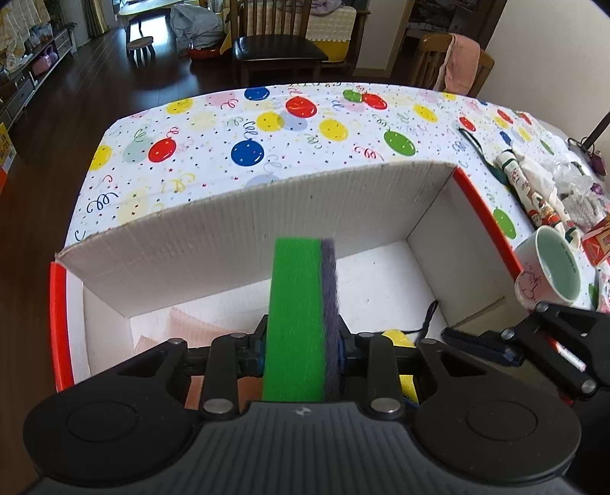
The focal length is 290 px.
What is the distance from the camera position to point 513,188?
35.0 cm

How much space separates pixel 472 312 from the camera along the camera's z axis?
20.1cm

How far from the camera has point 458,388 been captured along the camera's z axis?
59 mm

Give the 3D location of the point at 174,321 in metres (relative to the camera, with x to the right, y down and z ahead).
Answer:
(-0.102, 0.054, 0.211)

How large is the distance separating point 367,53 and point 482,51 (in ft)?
3.680

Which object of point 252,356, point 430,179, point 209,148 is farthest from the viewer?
point 209,148

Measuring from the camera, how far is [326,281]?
0.408 ft

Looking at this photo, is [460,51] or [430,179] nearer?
[430,179]

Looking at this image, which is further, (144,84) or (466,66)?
(144,84)

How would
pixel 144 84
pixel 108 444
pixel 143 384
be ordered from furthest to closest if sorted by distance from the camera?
pixel 144 84
pixel 143 384
pixel 108 444

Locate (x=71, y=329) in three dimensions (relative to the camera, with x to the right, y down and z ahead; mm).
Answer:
(-121, 39, 110)

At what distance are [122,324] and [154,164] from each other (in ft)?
0.621

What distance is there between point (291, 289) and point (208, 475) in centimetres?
8.8

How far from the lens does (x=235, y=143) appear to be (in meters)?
0.313

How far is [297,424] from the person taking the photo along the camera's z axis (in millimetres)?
53

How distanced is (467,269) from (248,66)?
1272mm

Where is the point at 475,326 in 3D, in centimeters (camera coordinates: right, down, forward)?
(14.3, 5.9, 19.9)

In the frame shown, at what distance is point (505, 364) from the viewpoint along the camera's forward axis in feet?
0.387

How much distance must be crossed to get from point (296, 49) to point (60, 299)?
144.2 cm

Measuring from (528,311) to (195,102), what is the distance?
44.8 centimetres

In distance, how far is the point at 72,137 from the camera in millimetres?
1289

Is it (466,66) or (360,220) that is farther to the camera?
(466,66)

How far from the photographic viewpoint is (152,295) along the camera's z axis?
0.191 metres
